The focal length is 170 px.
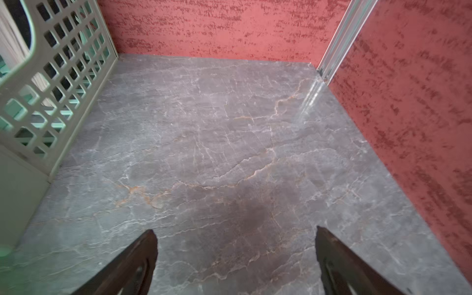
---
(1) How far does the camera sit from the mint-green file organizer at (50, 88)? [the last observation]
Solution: Approx. 0.188m.
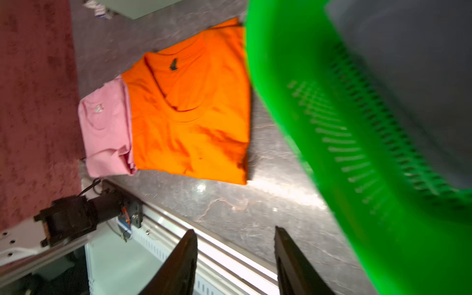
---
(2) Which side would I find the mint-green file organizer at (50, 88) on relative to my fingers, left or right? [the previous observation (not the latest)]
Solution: Left.
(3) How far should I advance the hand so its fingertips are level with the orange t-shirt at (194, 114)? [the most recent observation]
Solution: Approx. 0.195m.
